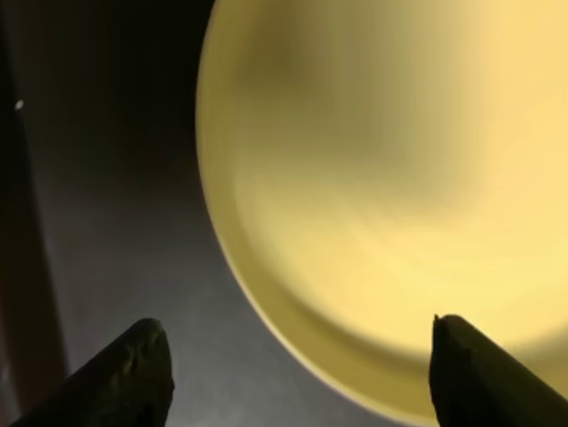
The yellow plate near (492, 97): how far in front of the fingers, along the direction the hand points? Roughly is fine.
10 cm.
Which way and how far, horizontally and vertically, to line the fingers up with the yellow plate? Roughly is fine.
Right by 7 cm and up by 1 cm.
